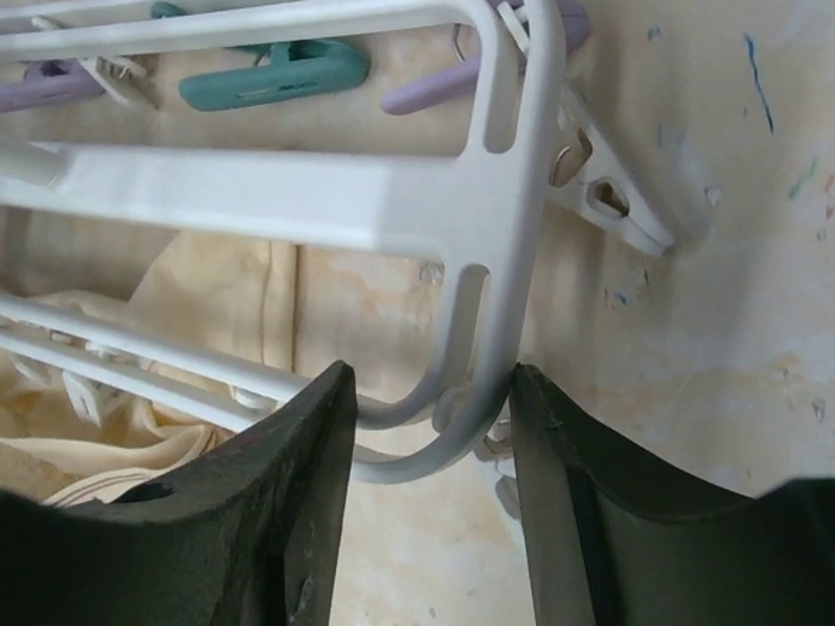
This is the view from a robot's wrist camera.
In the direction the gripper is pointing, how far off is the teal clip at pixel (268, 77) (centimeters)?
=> 10.4cm.
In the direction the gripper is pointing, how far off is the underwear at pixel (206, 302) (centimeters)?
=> 6.4cm.
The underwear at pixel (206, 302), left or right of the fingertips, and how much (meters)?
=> Left by 0.088m.
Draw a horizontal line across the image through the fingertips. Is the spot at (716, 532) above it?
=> No.
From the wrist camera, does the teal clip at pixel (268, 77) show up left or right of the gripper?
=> Left.
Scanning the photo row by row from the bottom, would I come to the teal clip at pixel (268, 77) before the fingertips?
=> No.
